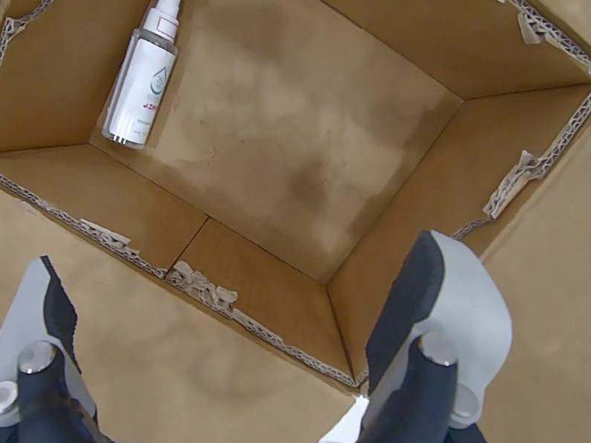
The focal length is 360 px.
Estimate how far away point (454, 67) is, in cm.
26.2
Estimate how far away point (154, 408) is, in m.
0.24
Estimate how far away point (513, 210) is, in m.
0.19
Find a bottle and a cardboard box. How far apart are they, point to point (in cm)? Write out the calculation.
Bottle: at (142, 78), depth ~ 30.8 cm
Cardboard box: at (369, 83), depth ~ 32.0 cm
Offset in the image plane ~ 20.3 cm
Depth offset = 32.0 - 30.8 = 1.2 cm
Straight-line distance = sqrt(offset in the image plane**2 + depth offset**2) = sqrt(20.3**2 + 1.2**2) = 20.3 cm
